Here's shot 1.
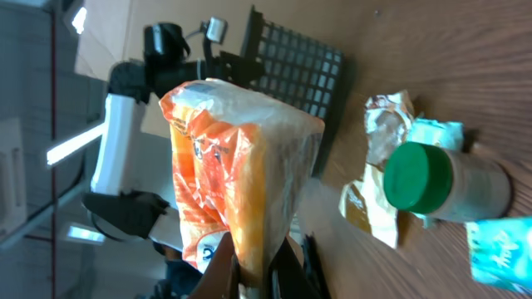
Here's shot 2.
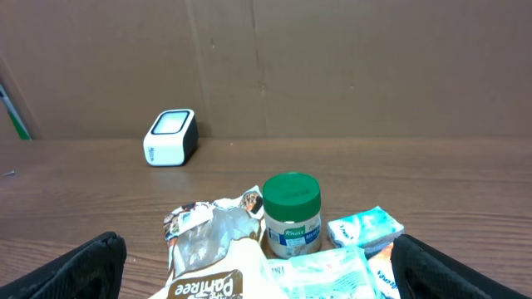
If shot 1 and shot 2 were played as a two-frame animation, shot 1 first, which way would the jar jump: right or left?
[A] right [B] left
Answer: [B]
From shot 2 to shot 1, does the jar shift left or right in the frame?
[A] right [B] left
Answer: [A]
